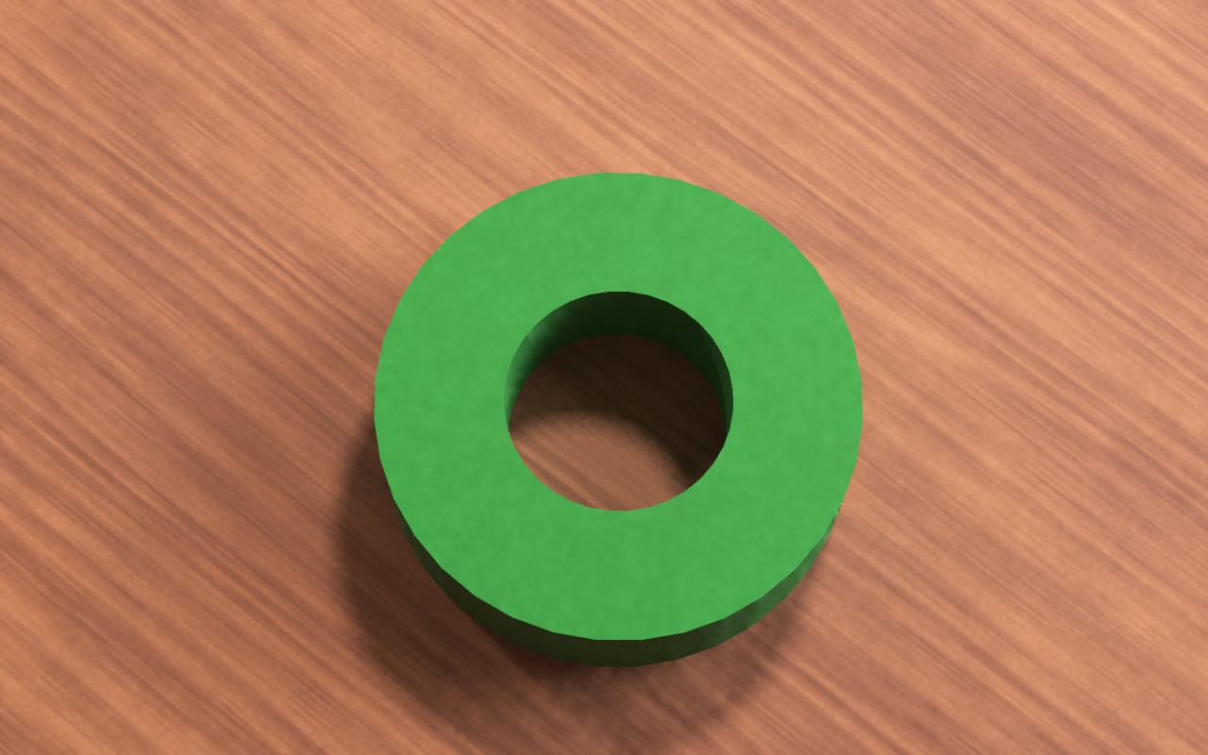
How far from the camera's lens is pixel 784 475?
1.134 feet

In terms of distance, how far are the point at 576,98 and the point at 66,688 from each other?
116 millimetres

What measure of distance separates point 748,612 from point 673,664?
0.056 ft

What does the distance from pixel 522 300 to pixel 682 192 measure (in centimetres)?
2.8

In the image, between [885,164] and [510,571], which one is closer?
[510,571]

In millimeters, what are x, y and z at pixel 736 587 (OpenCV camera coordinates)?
(18, 29, 341)

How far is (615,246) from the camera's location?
1.166 feet

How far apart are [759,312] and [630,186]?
0.026 m

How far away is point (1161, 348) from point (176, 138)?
151mm

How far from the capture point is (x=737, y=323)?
352 mm

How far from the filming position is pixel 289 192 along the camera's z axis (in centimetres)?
37.8

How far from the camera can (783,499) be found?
34.5 cm

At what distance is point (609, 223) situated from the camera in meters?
0.357

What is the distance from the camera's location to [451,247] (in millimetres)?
355

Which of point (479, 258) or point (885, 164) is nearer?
point (479, 258)

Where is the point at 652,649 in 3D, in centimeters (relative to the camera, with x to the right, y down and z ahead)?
(0.7, 3.8, 34.7)

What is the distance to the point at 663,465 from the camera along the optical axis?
1.200 feet

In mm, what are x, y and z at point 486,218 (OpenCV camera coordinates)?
(-17, -23, 357)

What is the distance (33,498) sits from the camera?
363 millimetres

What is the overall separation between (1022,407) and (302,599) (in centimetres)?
10.9
